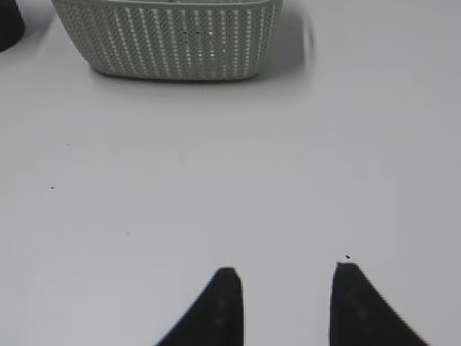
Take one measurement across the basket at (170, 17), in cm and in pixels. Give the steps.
True span ≈ 18.0 cm
Edge pixels: (62, 22), (276, 22)
Apparent span = 276 - 62 = 214 px
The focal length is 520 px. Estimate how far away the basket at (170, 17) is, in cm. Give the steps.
Depth = focal length · true span / apparent span = 520 · 18.0 / 214 = 43.7 cm
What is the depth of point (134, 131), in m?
0.45
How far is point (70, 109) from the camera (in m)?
0.47
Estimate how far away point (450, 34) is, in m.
0.56
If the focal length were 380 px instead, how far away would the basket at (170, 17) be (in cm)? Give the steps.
Depth = focal length · true span / apparent span = 380 · 18.0 / 214 = 32.0 cm
